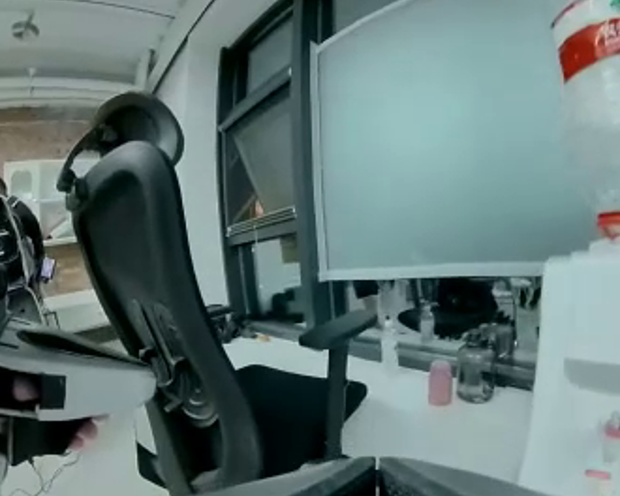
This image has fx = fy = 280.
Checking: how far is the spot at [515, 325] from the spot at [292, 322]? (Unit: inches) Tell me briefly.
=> The distance is about 50.3 in.
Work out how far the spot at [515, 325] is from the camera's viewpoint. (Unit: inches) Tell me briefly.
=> The spot at [515, 325] sits about 32.8 in away.
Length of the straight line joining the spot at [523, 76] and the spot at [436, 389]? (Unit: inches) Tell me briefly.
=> Close to 41.4 in.
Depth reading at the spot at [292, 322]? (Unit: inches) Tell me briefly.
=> 68.8 in.
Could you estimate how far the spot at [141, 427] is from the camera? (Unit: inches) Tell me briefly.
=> The camera is 19.3 in from the spot at [141, 427].
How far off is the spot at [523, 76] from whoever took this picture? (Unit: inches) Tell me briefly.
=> About 28.4 in.
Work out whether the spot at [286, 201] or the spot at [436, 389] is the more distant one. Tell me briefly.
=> The spot at [286, 201] is further.
